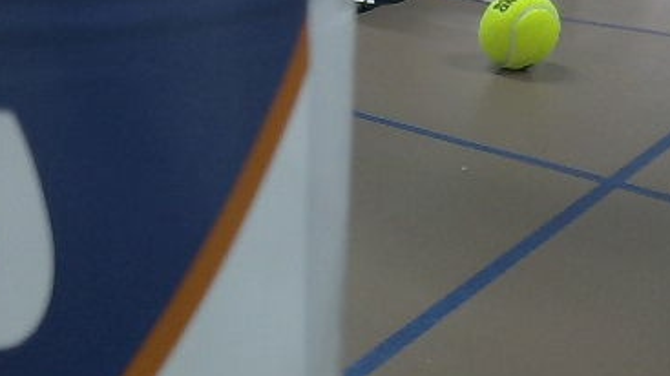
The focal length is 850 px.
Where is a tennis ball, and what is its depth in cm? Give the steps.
Location: (521, 22)
Edge pixels: (479, 30), (559, 30)
Size in pixels = 559 − 479 = 80 px
Actual size ≈ 6.7 cm
Distance = focal length × actual size ÷ size in pixels = 850 × 6.7 ÷ 80 = 71.2 cm
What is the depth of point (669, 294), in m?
0.421
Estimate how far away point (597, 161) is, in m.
0.571
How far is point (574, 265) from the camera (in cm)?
44.8
